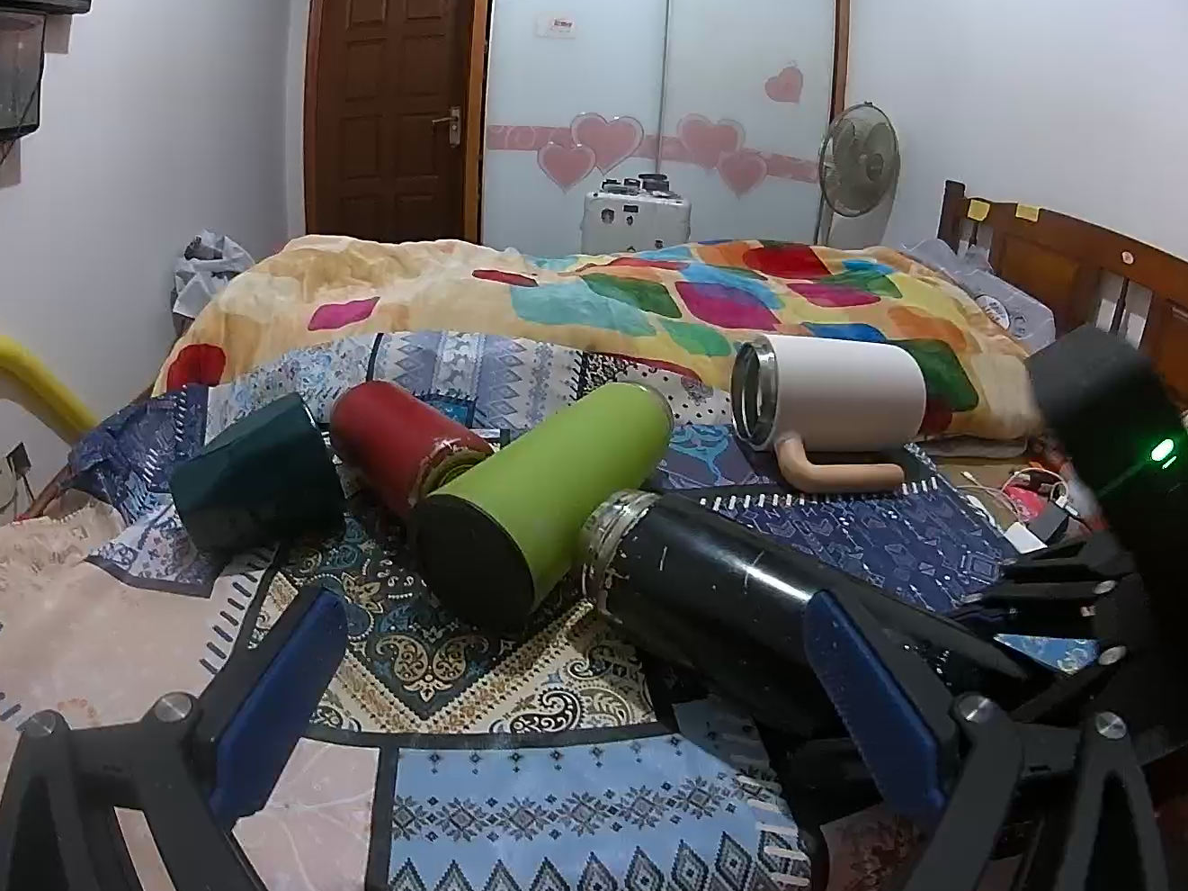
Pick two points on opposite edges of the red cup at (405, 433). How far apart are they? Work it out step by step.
Physical size ≈ 5.3 cm
Edges: (363, 475), (433, 407)
Apparent size = √((433 - 363)² + (475 - 407)²) = 98 px
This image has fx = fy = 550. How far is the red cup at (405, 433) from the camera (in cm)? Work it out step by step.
Depth = focal length × physical size / apparent size = 550 × 5.3 / 98 = 29.7 cm
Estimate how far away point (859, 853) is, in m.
0.13
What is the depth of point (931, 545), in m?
0.29
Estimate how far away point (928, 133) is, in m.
1.44
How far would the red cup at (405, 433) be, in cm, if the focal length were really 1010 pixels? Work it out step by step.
Depth = focal length × physical size / apparent size = 1010 × 5.3 / 98 = 54.6 cm
